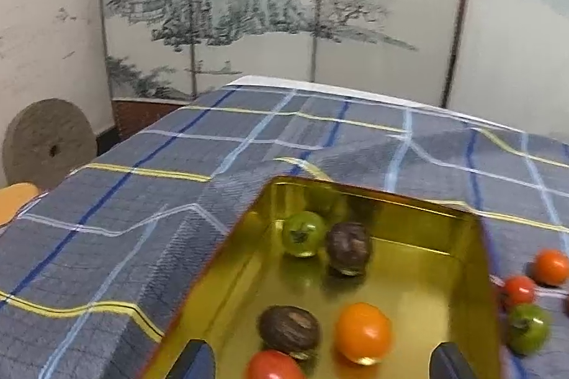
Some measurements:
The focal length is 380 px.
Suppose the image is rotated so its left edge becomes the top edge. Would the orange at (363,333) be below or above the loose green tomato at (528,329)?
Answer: above
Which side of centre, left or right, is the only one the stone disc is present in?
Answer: left
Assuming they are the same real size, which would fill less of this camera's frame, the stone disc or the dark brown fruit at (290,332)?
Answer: the stone disc
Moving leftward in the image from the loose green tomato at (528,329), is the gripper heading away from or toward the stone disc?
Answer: toward
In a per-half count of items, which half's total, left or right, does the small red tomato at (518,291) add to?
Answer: right
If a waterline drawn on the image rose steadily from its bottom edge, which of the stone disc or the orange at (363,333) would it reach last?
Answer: the stone disc
